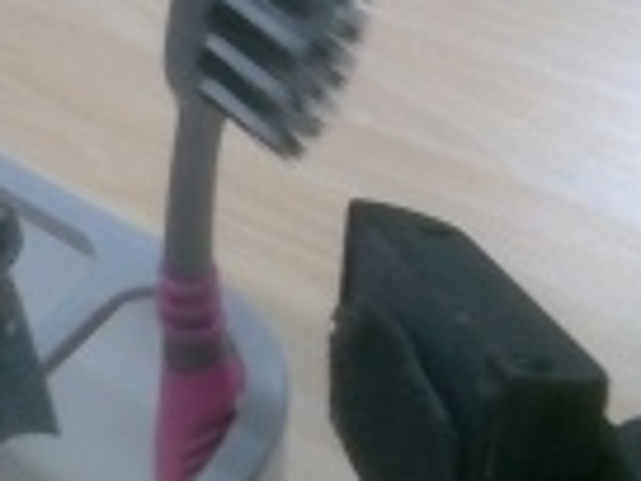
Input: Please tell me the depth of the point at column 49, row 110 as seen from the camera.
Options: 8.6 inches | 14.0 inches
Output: 14.0 inches
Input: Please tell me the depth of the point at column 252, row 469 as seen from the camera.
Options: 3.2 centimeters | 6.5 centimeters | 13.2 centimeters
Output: 13.2 centimeters
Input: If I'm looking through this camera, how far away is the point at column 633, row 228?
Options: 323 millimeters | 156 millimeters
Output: 323 millimeters
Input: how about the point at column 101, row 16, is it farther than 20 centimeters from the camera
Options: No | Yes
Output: Yes
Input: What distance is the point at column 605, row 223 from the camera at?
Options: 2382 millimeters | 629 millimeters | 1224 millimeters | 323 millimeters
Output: 323 millimeters
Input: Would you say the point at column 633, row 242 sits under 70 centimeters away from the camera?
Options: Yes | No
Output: Yes
